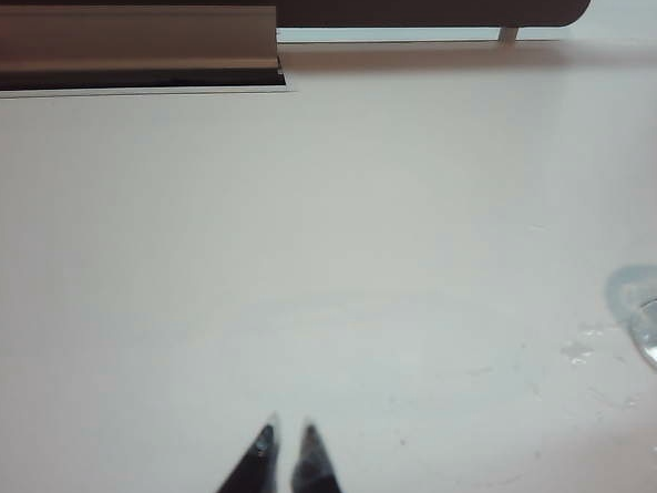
I want the depth gap: how far behind the spot at x=284, y=298 is the spot at x=314, y=1 in inches?
Answer: Looks like 12 inches.
Which lies at the greater depth: the spot at x=373, y=473 or the spot at x=332, y=330?
Answer: The spot at x=332, y=330 is further away.
What depth would a depth sensor at the camera report for the spot at x=483, y=83 in inches?
Answer: Somewhere near 22 inches.
In terms of depth, which comes first from the camera: the spot at x=82, y=336 or the spot at x=14, y=131?
Answer: The spot at x=82, y=336, it seems.
Now find how far the spot at x=483, y=83 is from the spot at x=14, y=131. Answer in inches.
Answer: Roughly 18 inches in a straight line.
Any idea how far the spot at x=284, y=298 is from the spot at x=373, y=473 in inches?
Answer: My estimate is 4 inches.
Not the pixel distance, the real one: how far is the spot at x=314, y=1 from the spot at x=82, y=336 in inches?
Answer: They're about 19 inches apart.
